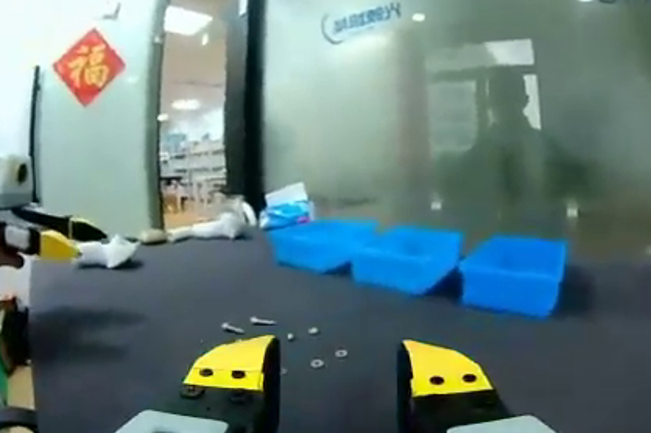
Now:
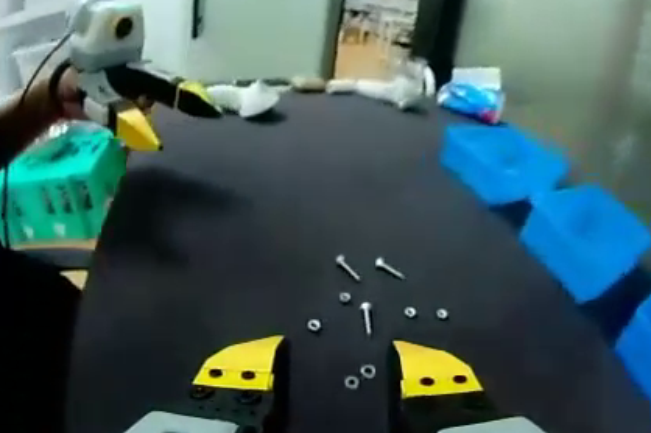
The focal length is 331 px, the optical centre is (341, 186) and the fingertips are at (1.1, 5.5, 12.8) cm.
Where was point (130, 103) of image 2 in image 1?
[45, 227]
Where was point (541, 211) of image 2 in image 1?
[364, 255]
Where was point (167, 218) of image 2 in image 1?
[86, 335]
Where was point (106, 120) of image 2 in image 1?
[26, 245]
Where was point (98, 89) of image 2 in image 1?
[14, 220]
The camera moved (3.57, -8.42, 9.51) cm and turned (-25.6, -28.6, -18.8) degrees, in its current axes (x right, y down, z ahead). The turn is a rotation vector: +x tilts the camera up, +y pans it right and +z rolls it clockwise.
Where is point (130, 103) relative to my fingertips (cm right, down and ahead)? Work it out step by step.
In image 1: (45, 227)
Lens distortion: too large to triangulate
Depth ≈ 21.5 cm
Right of the camera ≈ -16.6 cm
Down from the camera ≈ -6.5 cm
Offset = (right, down, depth) − fingertips = (-16.6, -6.5, 21.5) − (1.1, 5.5, 12.8) = (-17.7, -12.0, 8.7) cm
Between the fingers? no
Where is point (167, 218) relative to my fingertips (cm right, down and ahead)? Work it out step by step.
In image 1: (86, 335)
Lens distortion: too large to triangulate
Depth ≈ 27.7 cm
Right of the camera ≈ -16.2 cm
Down from the camera ≈ 3.0 cm
Offset = (right, down, depth) − fingertips = (-16.2, 3.0, 27.7) − (1.1, 5.5, 12.8) = (-17.3, -2.5, 14.9) cm
Between the fingers? no
